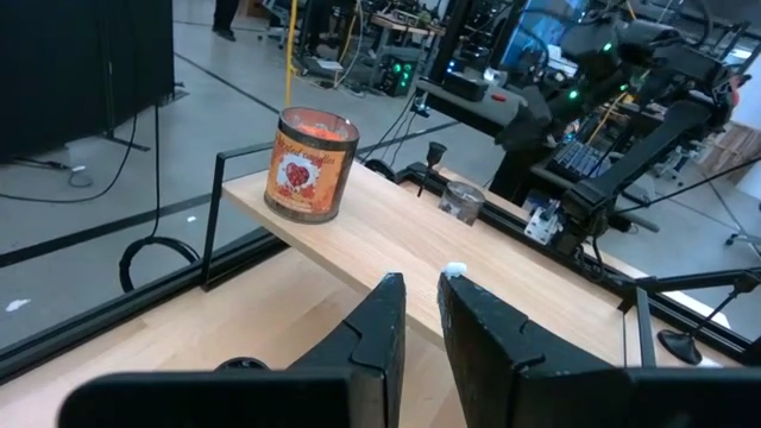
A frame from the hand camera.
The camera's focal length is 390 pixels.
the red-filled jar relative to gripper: 2.7in left, 0.3in up, 9.2in forward
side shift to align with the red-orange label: 3.2in left
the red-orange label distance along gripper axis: 9.4in
